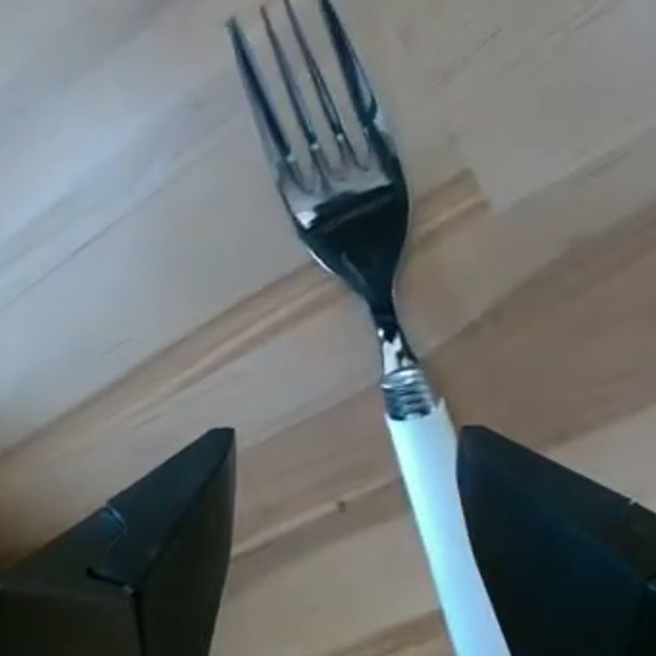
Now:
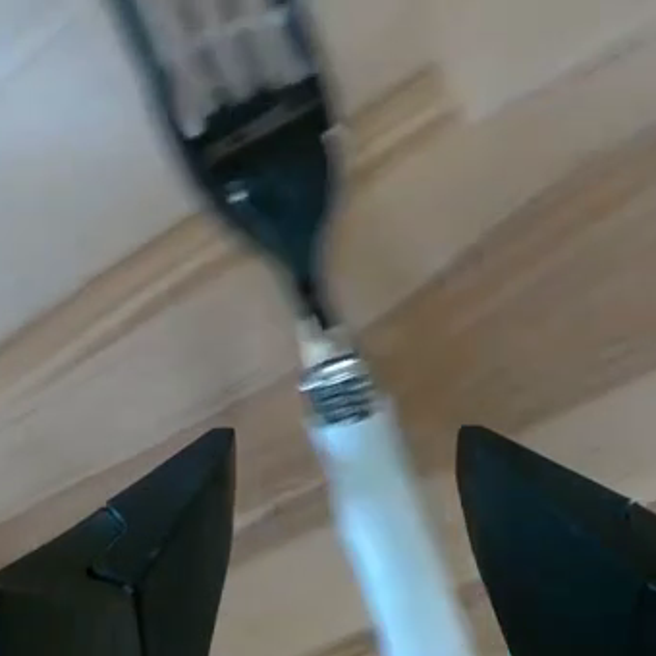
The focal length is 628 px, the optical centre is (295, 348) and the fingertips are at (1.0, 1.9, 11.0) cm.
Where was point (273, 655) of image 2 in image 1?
[334, 637]
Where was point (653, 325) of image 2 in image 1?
[653, 366]
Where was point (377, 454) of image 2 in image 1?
[432, 447]
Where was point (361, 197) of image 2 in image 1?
[420, 258]
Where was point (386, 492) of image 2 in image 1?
[435, 489]
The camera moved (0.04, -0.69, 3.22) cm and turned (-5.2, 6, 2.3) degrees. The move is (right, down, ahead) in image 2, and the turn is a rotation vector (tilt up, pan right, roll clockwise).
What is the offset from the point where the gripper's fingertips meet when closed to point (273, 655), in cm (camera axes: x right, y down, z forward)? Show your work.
In image 1: (334, 637)
Lens distortion: small
Corrected for the turn = (334, 637) rotated by (5.2, -6, -2.3) degrees = (278, 570)
Shift in y = 570 - 655 = -85 px
Pixels from centre = 570 - 348 = 222 px
Depth = (focal length * move down - pixels from centre * move ahead) / shift = (628 * (-0.69) - 222 * 3.22) / (-85) = (-433.32 - 714.84) / (-85) = -1148.16 / (-85) = 13.5 cm
Right of the camera = (x - centre x) * depth / focal length = (273 - 295) * 13.5 / 628 = -0.5 cm
Down from the camera = (y - centre y) * depth / focal length = (655 - 348) * 13.5 / 628 = 6.6 cm
Offset = (right, down, depth) - fingertips = (-0.5, 6.6, 13.5) - (1.0, 1.9, 11.0) = (-1.5, 4.7, 2.5) cm
Between the fingers? no
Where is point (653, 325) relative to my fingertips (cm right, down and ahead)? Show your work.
In image 1: (653, 366)
Lens distortion: small
Corrected for the turn = (653, 366) rotated by (5.2, -6, -2.3) degrees = (571, 297)
Shift in x = 571 - 653 = -82 px
Pixels from centre = 571 - 295 = 276 px
Depth = (focal length * move right - pixels from centre * move ahead) / shift = (628 * 0.04 - 276 * 3.22) / (-82) = (25.12 - 888.72) / (-82) = -863.6 / (-82) = 10.5 cm
Right of the camera = (x - centre x) * depth / focal length = (653 - 295) * 10.5 / 628 = 6.0 cm
Down from the camera = (y - centre y) * depth / focal length = (325 - 348) * 10.5 / 628 = -0.4 cm
Offset = (right, down, depth) - fingertips = (6.0, -0.4, 10.5) - (1.0, 1.9, 11.0) = (5.0, -2.3, -0.5) cm
Between the fingers? no
